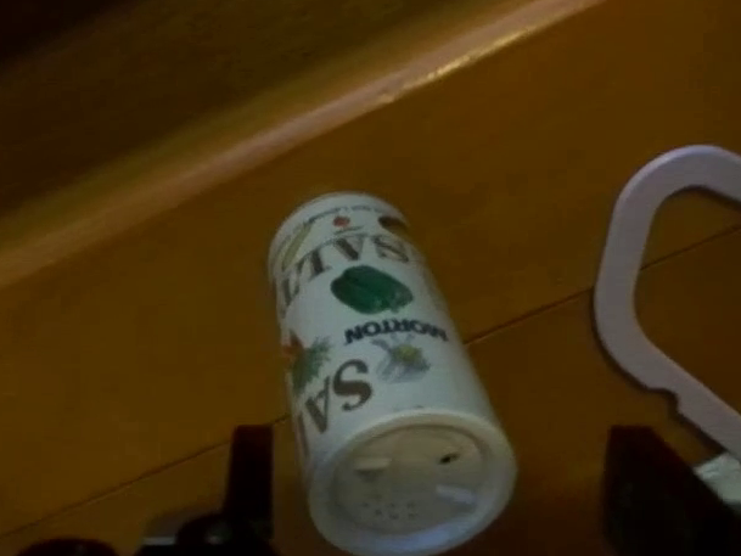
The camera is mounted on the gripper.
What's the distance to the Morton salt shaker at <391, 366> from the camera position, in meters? 0.166 meters
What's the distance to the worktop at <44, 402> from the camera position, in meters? 0.265 meters
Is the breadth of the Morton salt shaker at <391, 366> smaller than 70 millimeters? yes
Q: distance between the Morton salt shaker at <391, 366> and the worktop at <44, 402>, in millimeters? 134 millimeters
